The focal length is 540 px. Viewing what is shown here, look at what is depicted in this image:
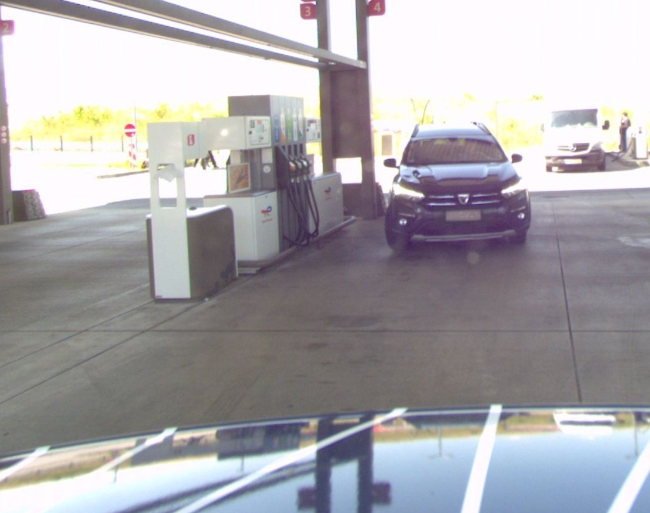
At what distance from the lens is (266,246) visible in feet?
22.0

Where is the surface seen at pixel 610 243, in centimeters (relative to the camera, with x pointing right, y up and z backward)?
(385, 5, -686)

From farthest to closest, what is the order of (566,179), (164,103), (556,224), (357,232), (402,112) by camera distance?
(164,103), (402,112), (566,179), (357,232), (556,224)

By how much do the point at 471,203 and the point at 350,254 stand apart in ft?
7.28

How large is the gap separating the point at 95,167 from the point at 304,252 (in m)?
29.7

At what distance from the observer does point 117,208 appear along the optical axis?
15.1 m

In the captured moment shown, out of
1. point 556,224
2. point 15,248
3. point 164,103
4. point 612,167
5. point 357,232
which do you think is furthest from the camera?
point 164,103

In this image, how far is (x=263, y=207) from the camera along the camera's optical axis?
676 centimetres

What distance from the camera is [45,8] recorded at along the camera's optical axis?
376 cm

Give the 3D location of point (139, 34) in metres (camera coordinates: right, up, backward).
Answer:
(-1.39, 1.74, -4.60)

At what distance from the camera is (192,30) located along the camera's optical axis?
499 centimetres

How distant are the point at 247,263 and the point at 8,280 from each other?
3506 millimetres

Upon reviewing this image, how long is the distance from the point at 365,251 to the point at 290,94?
187 feet

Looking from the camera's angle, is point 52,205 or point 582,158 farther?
point 52,205

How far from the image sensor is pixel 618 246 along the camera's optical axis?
6.69 meters

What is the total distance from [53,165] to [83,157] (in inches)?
280

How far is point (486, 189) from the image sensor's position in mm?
6108

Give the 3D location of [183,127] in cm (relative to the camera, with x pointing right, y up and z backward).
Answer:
(-1232, 1211, -5528)

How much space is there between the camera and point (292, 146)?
718 centimetres

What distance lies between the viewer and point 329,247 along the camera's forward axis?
8.37m

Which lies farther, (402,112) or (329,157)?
(402,112)

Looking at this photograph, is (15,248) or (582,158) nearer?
(15,248)

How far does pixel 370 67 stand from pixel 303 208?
3.24 m
